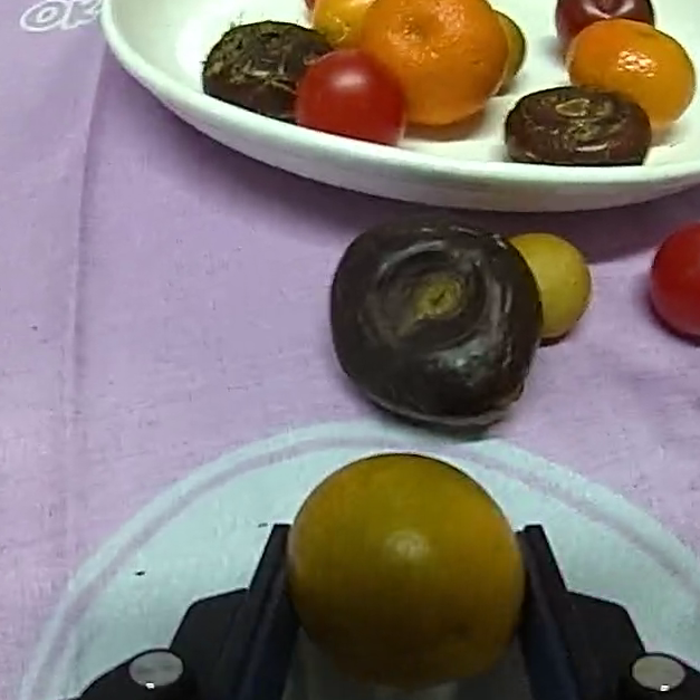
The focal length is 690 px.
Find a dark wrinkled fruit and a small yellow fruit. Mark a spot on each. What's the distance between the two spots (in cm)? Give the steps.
Dark wrinkled fruit: at (435, 320), depth: about 13.5 cm
Small yellow fruit: at (556, 285), depth: about 15.5 cm
Difference across the image: about 3.0 cm
Depth difference = 15.5 - 13.5 = 2.0 cm
Distance = sqrt(difference across the image^2 + depth difference^2) = sqrt(3.0^2 + 2.0^2) = 3.6 cm
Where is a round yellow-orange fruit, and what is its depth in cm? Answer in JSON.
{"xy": [405, 569], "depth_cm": 9.3}
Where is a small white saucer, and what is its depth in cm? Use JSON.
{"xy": [237, 72], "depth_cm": 18.1}
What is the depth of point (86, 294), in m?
0.160
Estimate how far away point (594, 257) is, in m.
0.188
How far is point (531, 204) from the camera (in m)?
0.168
